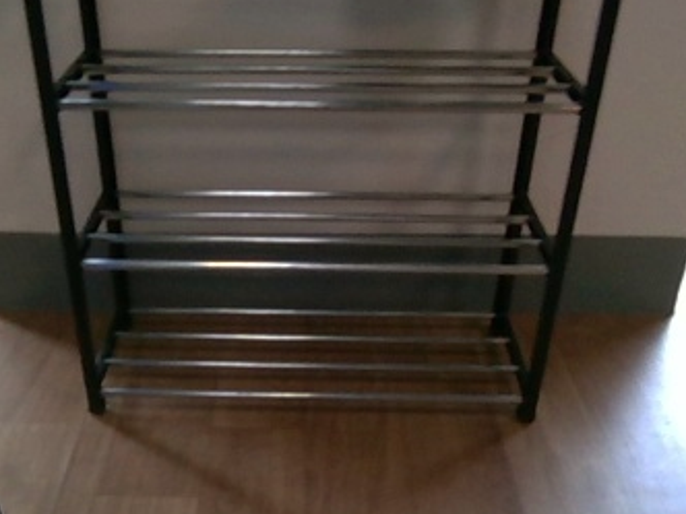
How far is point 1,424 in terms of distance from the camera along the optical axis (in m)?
0.908

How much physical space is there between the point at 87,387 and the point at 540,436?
0.528 metres

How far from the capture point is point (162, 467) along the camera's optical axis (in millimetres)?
851

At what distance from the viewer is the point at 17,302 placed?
117.0 cm

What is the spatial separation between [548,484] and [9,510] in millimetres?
556

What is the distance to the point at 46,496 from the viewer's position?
0.803 meters

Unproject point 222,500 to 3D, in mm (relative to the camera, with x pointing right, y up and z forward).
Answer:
(-123, -249, 813)

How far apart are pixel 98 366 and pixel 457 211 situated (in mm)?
518

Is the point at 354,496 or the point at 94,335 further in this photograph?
the point at 94,335

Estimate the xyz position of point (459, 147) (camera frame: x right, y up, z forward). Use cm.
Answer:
(15.0, 13.9, 110.4)

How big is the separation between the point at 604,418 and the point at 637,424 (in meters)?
0.037

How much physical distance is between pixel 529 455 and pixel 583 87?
1.278 ft

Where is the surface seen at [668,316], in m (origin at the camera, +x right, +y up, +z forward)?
(0.463, -0.088, 1.205)

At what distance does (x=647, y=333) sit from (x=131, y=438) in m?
0.715

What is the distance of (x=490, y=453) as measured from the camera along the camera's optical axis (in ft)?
2.962

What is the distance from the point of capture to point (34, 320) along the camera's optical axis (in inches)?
44.12

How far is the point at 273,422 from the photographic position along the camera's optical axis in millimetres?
935

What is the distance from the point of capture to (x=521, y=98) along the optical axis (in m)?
1.019

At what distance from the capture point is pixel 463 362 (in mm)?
1077
